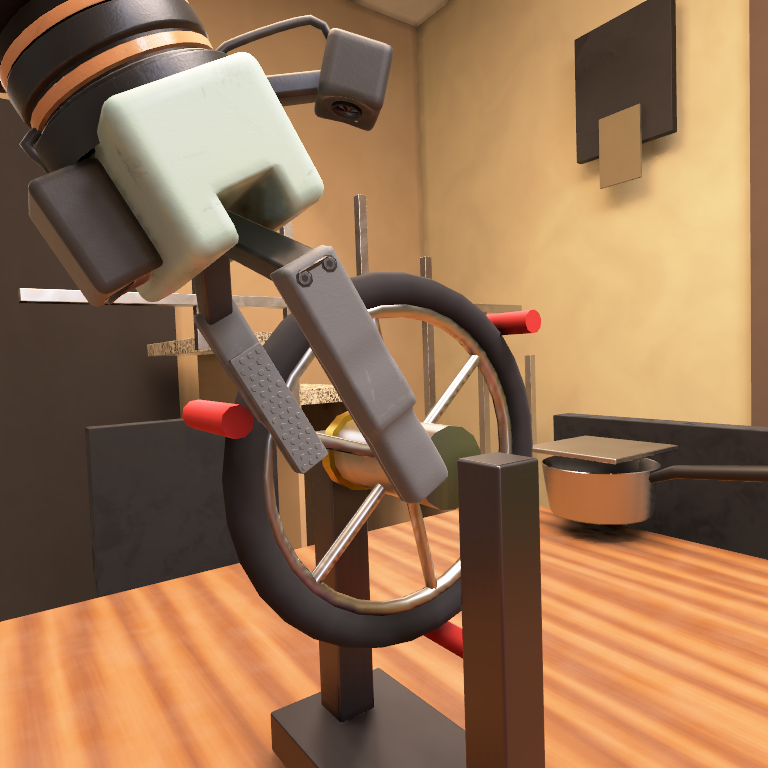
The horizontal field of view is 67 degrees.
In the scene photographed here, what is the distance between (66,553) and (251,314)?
1.33 m

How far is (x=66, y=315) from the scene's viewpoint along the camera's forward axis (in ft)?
7.83

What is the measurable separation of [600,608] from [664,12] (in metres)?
2.36

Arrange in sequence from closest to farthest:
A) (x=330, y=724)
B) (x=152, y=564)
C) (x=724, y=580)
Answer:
(x=330, y=724)
(x=724, y=580)
(x=152, y=564)

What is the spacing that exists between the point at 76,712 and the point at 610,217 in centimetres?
254.3

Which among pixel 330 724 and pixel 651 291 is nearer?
pixel 330 724

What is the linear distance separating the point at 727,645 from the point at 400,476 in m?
0.56

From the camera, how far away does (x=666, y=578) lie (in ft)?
2.40

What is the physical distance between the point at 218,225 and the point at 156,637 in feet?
1.96

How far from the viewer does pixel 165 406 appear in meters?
2.62

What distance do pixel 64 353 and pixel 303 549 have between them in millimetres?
1950

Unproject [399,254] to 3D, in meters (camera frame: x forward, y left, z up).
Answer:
(3.395, -0.091, 0.762)

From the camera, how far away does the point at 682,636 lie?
0.58 meters

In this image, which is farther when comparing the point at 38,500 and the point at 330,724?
the point at 38,500

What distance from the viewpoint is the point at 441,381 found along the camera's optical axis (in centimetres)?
343.5

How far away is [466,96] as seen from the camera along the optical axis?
3.14m

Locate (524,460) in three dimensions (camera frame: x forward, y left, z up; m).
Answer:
(0.287, -0.070, -0.038)

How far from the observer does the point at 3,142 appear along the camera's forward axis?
7.383ft

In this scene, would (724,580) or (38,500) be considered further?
(38,500)

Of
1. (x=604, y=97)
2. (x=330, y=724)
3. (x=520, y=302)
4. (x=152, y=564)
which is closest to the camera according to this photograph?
(x=330, y=724)

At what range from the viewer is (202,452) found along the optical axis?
55.05 inches

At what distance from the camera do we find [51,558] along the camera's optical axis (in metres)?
2.37

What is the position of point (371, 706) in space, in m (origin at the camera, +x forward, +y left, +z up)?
(0.430, 0.009, -0.240)
